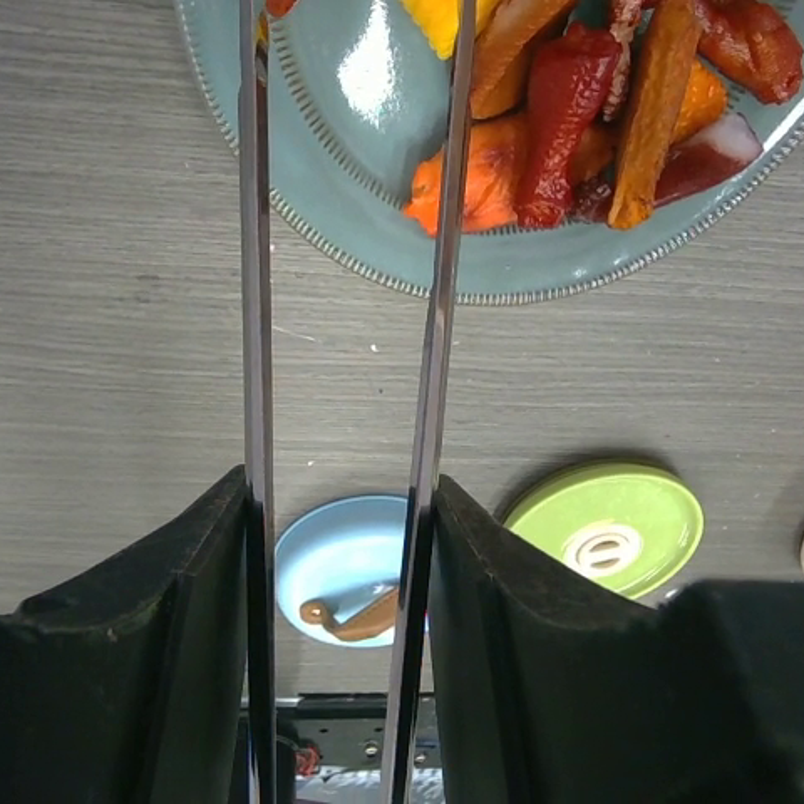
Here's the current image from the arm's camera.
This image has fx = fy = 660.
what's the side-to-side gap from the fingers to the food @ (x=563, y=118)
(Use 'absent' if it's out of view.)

Right 6.5 cm

